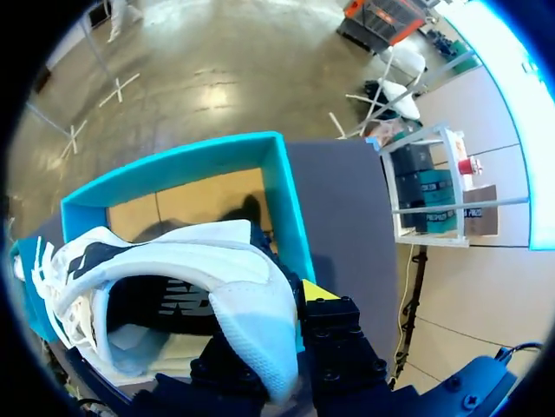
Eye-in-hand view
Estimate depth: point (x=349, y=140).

Point (x=349, y=140) sits about 41.4 centimetres away.

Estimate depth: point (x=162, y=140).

Point (x=162, y=140) sits about 95.6 centimetres away.

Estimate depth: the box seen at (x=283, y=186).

The box seen at (x=283, y=186) sits about 23.1 centimetres away.

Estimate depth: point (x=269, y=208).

Point (x=269, y=208) sits about 33.8 centimetres away.

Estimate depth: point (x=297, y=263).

Point (x=297, y=263) sits about 24.4 centimetres away.

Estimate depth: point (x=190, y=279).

Point (x=190, y=279) sits about 6.7 centimetres away.

